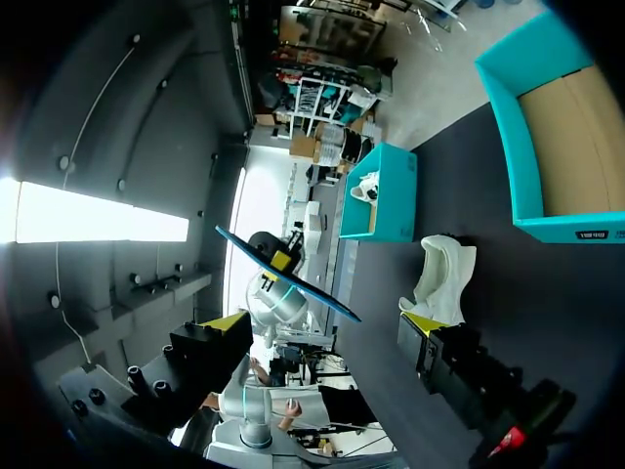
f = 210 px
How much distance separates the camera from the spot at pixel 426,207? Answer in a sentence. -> From the viewpoint of this photo, the spot at pixel 426,207 is 0.54 meters away.
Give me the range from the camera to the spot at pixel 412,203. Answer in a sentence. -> The camera's distance to the spot at pixel 412,203 comes out to 0.59 meters.
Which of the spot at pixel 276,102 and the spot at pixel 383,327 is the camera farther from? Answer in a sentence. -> Comparing the spot at pixel 276,102 with the spot at pixel 383,327, the object at greater depth is the spot at pixel 276,102.
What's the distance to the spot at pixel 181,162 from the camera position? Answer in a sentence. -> The depth of the spot at pixel 181,162 is 2.96 meters.
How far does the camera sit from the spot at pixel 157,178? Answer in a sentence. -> Measured from the camera, the spot at pixel 157,178 is 2.36 meters away.
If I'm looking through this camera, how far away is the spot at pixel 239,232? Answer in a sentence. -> In this image, the depth of the spot at pixel 239,232 is roughly 4.61 meters.
